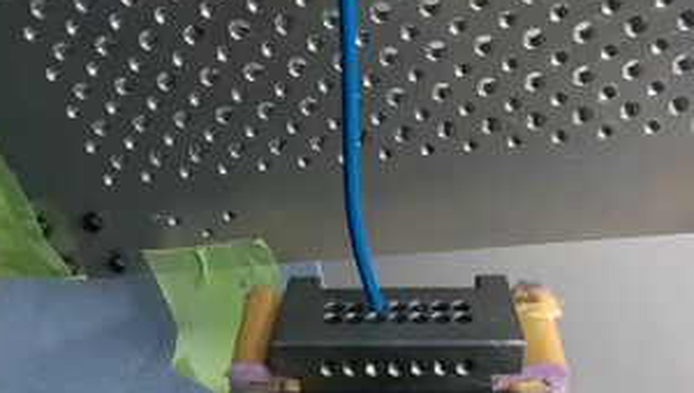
the depth at point [685, 301] (mm)? -> That's 379 mm.
Find the black perforated connector. Give the pixel, then the depth in mm. -> [399, 352], 109 mm
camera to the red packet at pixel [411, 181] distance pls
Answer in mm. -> There isn't a red packet in this view.
